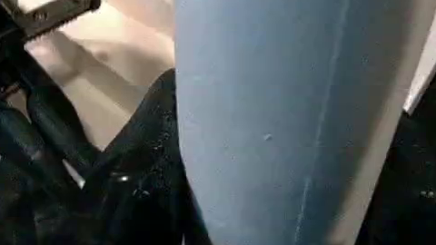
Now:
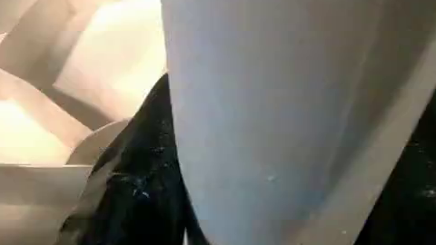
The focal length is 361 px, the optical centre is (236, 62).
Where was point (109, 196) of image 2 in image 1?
on the gripper
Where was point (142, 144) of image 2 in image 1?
on the gripper
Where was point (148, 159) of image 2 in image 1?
on the gripper
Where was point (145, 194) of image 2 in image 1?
on the gripper
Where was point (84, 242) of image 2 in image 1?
on the gripper
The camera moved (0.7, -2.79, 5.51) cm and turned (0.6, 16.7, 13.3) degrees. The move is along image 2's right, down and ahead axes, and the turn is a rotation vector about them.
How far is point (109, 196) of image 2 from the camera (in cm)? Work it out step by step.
Match in image 1: it moves with the camera, so can't triangulate
Estimated depth ~ 6.1 cm
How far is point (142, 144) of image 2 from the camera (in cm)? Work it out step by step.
Match in image 1: it moves with the camera, so can't triangulate
Estimated depth ~ 7.1 cm
